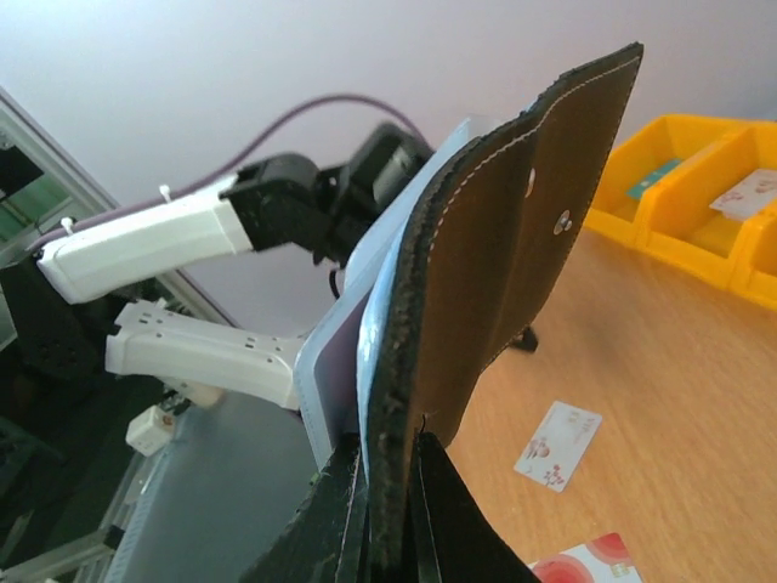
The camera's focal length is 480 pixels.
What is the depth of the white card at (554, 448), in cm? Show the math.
True size ~ 8.3 cm
Edge pixels: (537, 481), (577, 408)
Size in the image = sqrt((577 - 537)**2 + (481 - 408)**2) = 83 px
Distance = focal length * true size / size in the image = 480 * 8.3 / 83 = 48.0 cm
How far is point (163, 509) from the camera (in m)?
0.72
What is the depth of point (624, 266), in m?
0.58
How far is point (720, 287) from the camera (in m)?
0.45
